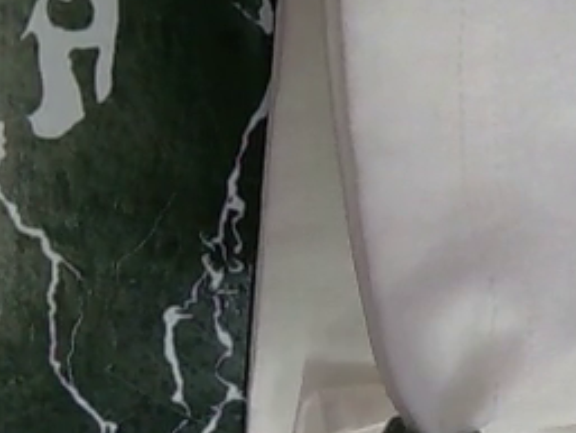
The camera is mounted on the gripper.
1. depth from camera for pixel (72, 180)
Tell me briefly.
The z-distance from the camera to pixel (72, 180) is 15.9 cm.
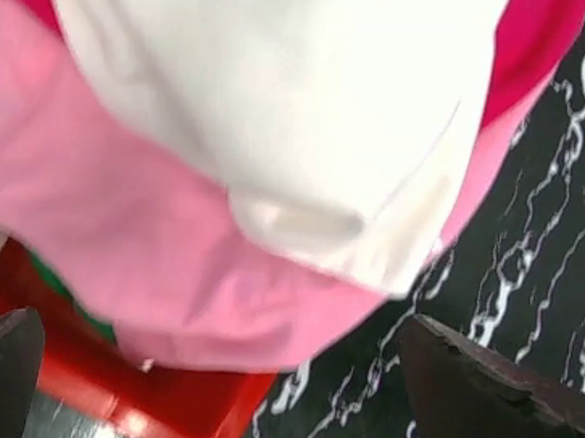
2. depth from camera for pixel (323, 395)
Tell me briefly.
The z-distance from the camera to pixel (323, 395) is 39.0 cm.
